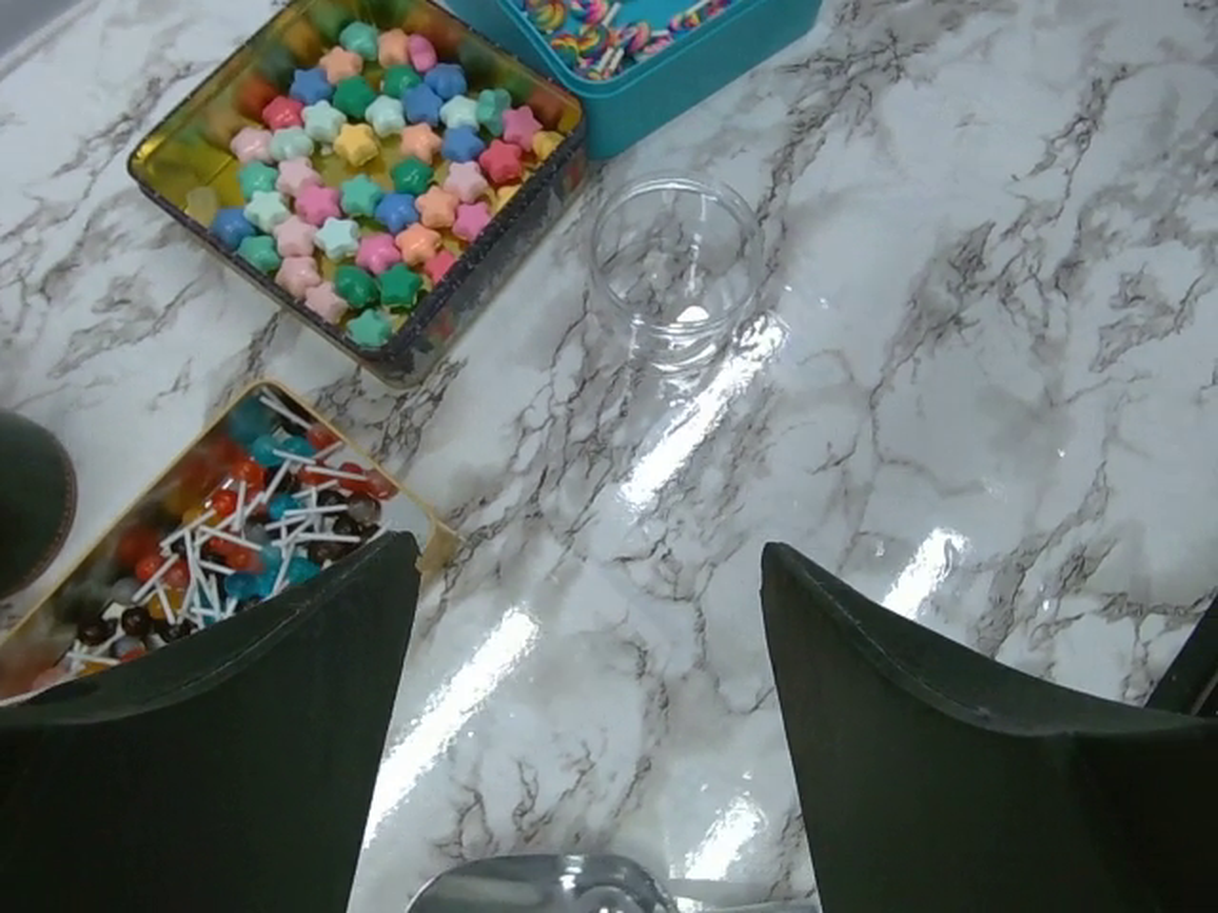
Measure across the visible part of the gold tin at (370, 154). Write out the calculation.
Actual size ~ 18.7 cm
Edges: (238, 49), (513, 269)
Size in pixels = sqrt((513 - 238)**2 + (269 - 49)**2) = 352 px
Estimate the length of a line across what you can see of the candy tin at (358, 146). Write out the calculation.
Actual size ~ 18.6 cm
Edges: (238, 50), (511, 268)
Size in pixels = sqrt((511 - 238)**2 + (268 - 50)**2) = 349 px
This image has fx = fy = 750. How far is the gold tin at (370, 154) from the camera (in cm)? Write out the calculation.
Distance from the camera = focal length * actual size / size in pixels = 750 * 18.7 / 352 = 39.8 cm
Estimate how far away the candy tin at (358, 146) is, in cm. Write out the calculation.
Distance from the camera = focal length * actual size / size in pixels = 750 * 18.6 / 349 = 40.0 cm
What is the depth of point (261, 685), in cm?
8.7
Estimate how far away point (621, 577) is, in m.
0.38
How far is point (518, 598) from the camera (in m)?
0.37
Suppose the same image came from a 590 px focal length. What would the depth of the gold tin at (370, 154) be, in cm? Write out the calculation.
Distance from the camera = focal length * actual size / size in pixels = 590 * 18.7 / 352 = 31.3 cm
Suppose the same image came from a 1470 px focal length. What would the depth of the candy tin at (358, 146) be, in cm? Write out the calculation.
Distance from the camera = focal length * actual size / size in pixels = 1470 * 18.6 / 349 = 78.3 cm
